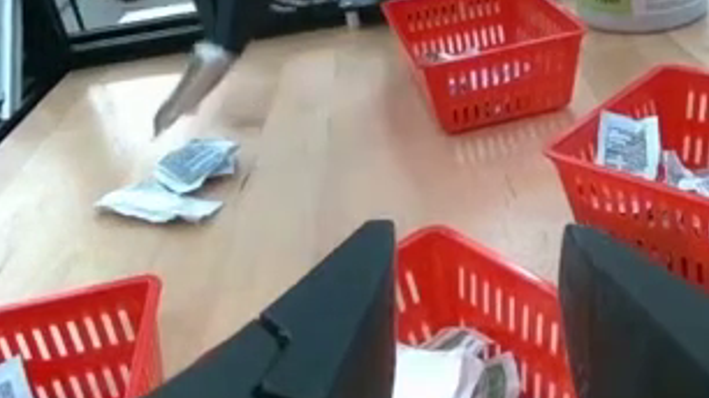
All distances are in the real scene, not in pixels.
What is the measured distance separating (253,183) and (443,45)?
0.20 metres

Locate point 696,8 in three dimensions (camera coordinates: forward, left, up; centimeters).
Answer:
(57.3, -27.3, 15.2)

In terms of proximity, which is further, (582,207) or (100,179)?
(100,179)

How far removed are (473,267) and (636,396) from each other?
21.7 centimetres

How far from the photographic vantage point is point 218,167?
0.51 m

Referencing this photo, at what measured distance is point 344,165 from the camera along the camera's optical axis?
1.603 feet

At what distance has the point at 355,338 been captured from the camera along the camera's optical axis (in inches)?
2.83

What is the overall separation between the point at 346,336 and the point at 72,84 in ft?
2.38

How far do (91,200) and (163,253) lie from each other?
104 mm

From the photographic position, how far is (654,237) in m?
0.33

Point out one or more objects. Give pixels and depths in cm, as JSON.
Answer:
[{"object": "table", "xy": [304, 193], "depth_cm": 46.9}]

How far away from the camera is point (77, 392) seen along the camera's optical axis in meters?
0.32

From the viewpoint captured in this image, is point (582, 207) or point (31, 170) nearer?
point (582, 207)

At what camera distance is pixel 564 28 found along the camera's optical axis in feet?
1.60

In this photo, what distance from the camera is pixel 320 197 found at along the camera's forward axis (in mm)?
460

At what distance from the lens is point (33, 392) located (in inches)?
12.49

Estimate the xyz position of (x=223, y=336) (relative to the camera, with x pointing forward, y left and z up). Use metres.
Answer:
(0.367, 0.061, -0.064)

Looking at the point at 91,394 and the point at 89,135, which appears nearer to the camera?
the point at 91,394
